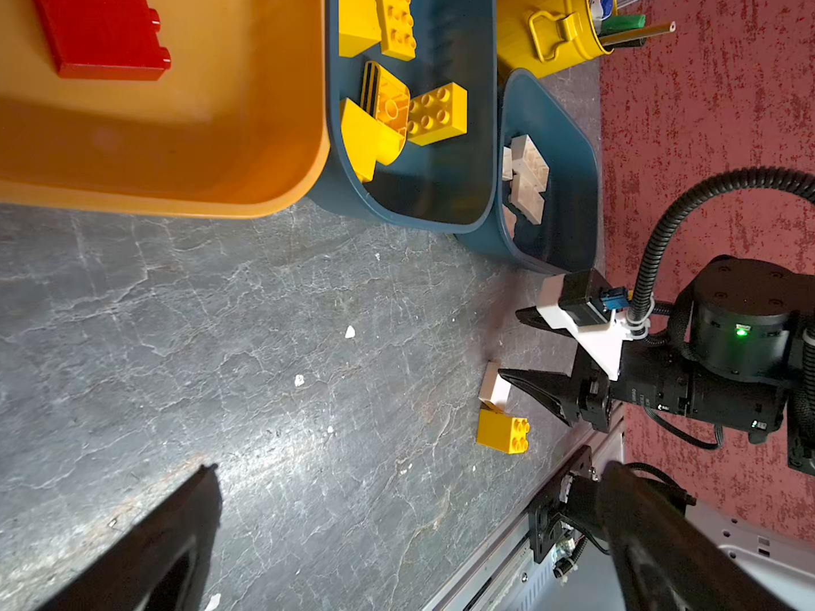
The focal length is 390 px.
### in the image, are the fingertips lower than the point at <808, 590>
No.

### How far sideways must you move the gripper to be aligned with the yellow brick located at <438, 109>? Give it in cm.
Right 2.7 centimetres.

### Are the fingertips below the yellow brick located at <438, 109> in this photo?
Yes.

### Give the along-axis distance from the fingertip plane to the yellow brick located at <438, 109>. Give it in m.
~0.261 metres.

